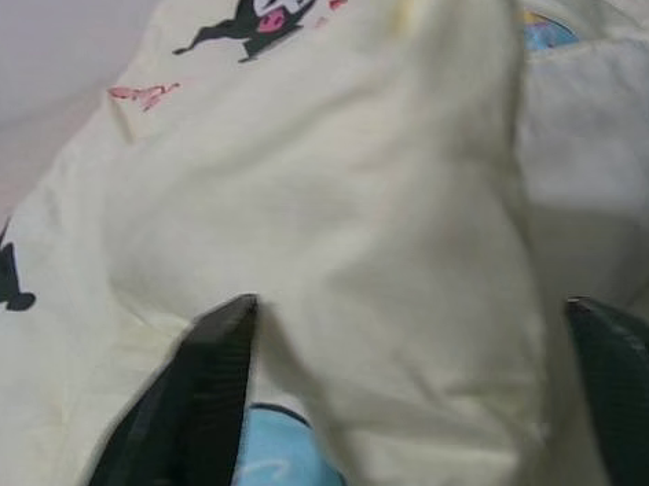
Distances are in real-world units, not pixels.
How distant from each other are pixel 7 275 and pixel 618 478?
0.492 metres

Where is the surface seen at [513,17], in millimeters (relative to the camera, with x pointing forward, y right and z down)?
(128, 44, -53)

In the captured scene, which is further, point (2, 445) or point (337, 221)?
point (2, 445)

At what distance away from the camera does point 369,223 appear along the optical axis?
109 mm

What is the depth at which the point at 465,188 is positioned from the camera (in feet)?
0.367

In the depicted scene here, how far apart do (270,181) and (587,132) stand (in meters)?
0.216

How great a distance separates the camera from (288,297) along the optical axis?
11.5 centimetres

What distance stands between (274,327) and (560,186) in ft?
0.652

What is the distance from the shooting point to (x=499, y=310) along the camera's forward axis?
114 mm

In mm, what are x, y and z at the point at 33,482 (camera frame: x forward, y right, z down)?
(278, -138, 114)

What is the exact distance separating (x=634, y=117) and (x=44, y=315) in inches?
15.50

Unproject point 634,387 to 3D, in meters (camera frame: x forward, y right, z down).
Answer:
(0.084, 0.049, 0.023)

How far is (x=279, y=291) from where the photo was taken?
0.117 m

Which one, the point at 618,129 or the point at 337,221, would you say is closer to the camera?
the point at 337,221

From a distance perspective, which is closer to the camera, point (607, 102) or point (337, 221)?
point (337, 221)

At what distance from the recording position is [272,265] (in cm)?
12.2

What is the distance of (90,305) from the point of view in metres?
0.385

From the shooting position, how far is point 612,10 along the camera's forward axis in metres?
0.462

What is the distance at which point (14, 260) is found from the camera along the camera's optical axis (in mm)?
488
